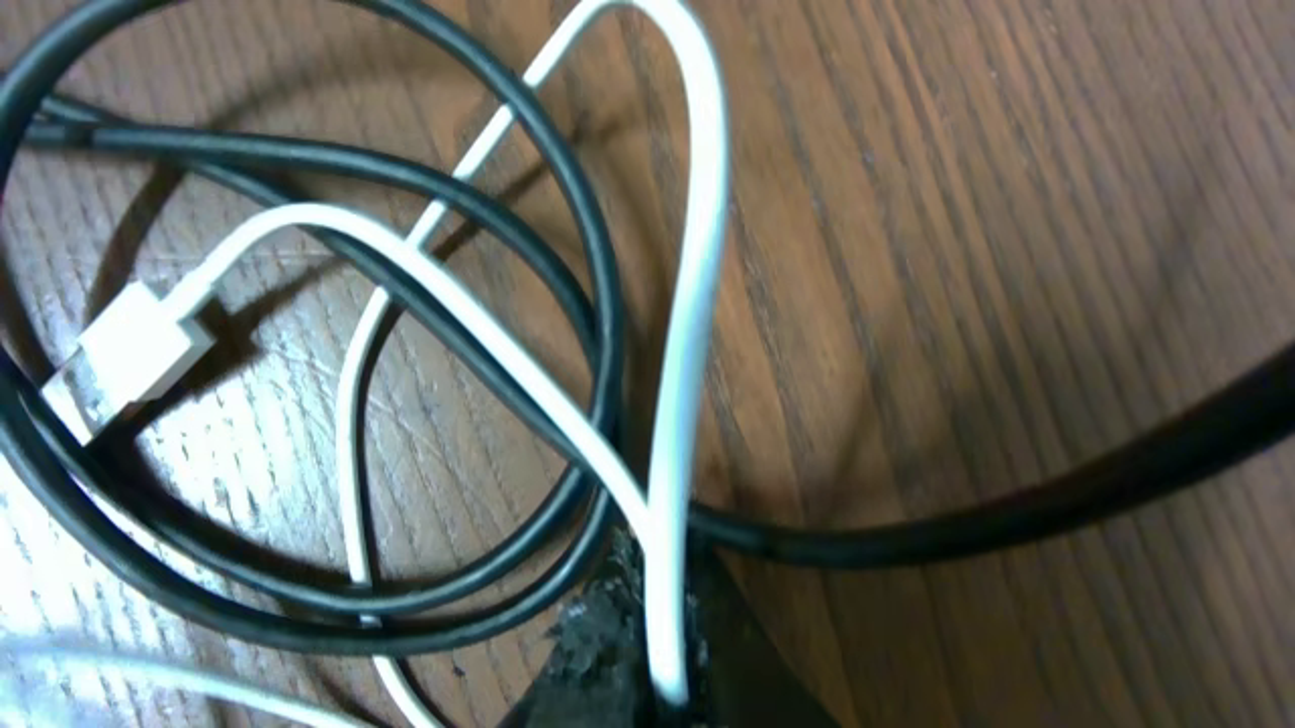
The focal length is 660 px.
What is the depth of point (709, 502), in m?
0.116
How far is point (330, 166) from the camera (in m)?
0.109
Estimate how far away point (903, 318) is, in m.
0.123
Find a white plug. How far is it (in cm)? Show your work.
Position in the image: (142, 344)
Endpoints: (64, 421), (173, 313)
Size in the image = √((173 − 64)² + (421 − 313)²) = 153 px
Real size ≈ 2.5 cm
Distance = focal length × real size / size in the image = 660 × 2.5 / 153 = 10.8 cm
